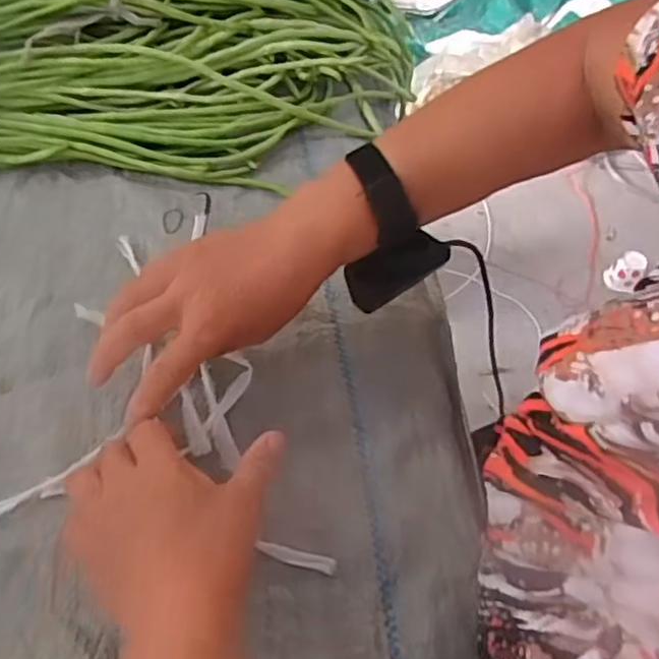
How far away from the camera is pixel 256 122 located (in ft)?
1.853

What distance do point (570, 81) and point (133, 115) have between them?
0.354 metres

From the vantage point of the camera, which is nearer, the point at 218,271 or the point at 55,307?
the point at 218,271

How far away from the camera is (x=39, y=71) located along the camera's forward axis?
1.783 feet

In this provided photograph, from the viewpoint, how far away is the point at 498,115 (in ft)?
1.273

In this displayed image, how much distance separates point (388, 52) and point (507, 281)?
102.3 centimetres

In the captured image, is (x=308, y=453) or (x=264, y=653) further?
(x=308, y=453)

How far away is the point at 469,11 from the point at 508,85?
1940 mm

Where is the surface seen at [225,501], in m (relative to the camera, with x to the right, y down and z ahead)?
(-0.054, 0.085, 0.345)

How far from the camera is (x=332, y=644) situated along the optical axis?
387mm

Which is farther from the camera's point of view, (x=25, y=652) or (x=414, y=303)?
(x=414, y=303)

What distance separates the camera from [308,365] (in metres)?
0.461

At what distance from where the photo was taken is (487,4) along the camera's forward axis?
2.094 meters

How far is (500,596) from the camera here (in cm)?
33.8

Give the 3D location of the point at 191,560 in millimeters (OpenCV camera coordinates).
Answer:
(-63, 103, 311)

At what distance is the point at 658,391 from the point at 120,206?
41.9 centimetres

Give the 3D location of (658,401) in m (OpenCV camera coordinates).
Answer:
(0.114, 0.023, 0.251)

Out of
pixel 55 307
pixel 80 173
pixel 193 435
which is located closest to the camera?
pixel 193 435

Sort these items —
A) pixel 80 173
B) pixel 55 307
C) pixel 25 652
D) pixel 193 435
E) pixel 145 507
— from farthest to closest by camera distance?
pixel 80 173
pixel 55 307
pixel 193 435
pixel 25 652
pixel 145 507

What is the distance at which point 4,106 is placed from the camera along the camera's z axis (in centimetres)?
53.9

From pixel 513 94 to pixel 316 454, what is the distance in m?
0.249

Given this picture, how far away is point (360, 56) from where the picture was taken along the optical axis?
1.957 ft

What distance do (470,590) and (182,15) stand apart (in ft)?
1.681
